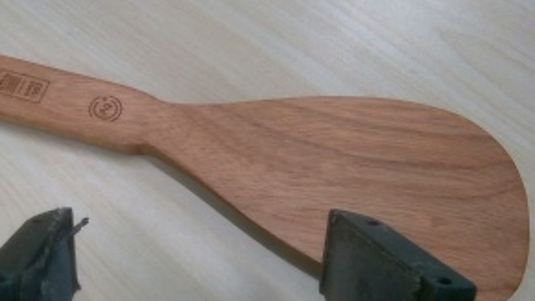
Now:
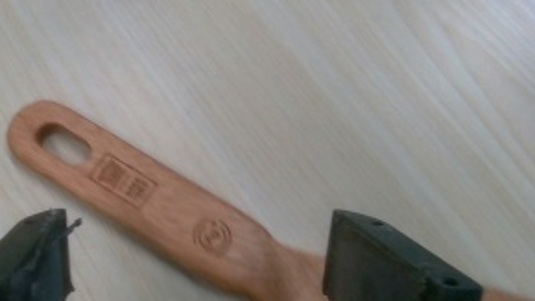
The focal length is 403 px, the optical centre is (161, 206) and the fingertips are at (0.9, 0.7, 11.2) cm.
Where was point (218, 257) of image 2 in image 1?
[114, 122]
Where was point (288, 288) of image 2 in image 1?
[180, 132]
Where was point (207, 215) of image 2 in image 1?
[97, 94]
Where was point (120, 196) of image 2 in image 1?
[20, 97]
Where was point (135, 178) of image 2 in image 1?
[30, 81]
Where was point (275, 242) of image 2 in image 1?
[159, 101]
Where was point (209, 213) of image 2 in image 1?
[98, 92]
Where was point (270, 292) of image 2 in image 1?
[165, 138]
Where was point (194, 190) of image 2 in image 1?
[81, 79]
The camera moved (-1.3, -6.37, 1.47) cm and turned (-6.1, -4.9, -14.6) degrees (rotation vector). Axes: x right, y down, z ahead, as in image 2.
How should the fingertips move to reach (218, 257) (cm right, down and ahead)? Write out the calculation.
Match in image 1: (114, 122)
Lens distortion: small
Corrected for the turn = (114, 122) rotated by (6.1, 4.9, 14.6) degrees = (176, 72)
Parallax in y = 72 - 257 = -185 px
Pixels from centre = 72 - 206 = -134 px
Depth = (focal length × move down - pixels from centre × move ahead) / parallax = (403 × (-6.37) - (-134) × 1.47) / (-185) = (-2567.11 - (-196.98)) / (-185) = -2370.13 / (-185) = 12.8 cm
Right of the camera = (x - centre x) × depth / focal length = (218 - 161) × 12.8 / 403 = 1.8 cm
Down from the camera = (y - centre y) × depth / focal length = (257 - 206) × 12.8 / 403 = 1.6 cm
From the fingertips = (right, down, depth) - fingertips = (1.8, 1.6, 12.8) - (0.9, 0.7, 11.2) = (0.9, 0.9, 1.6) cm
Between the fingers? maybe
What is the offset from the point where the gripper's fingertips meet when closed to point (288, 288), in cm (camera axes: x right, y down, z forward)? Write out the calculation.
Match in image 1: (180, 132)
Lens distortion: small
Corrected for the turn = (180, 132) rotated by (6.1, 4.9, 14.6) degrees = (240, 98)
Parallax in y = 98 - 288 = -190 px
Pixels from centre = 98 - 206 = -108 px
Depth = (focal length × move down - pixels from centre × move ahead) / parallax = (403 × (-6.37) - (-108) × 1.47) / (-190) = (-2567.11 - (-158.76)) / (-190) = -2408.35 / (-190) = 12.7 cm
Right of the camera = (x - centre x) × depth / focal length = (288 - 161) × 12.7 / 403 = 4.0 cm
Down from the camera = (y - centre y) × depth / focal length = (288 - 206) × 12.7 / 403 = 2.6 cm
From the fingertips = (right, down, depth) - fingertips = (4.0, 2.6, 12.7) - (0.9, 0.7, 11.2) = (3.1, 1.9, 1.5) cm
Between the fingers? no
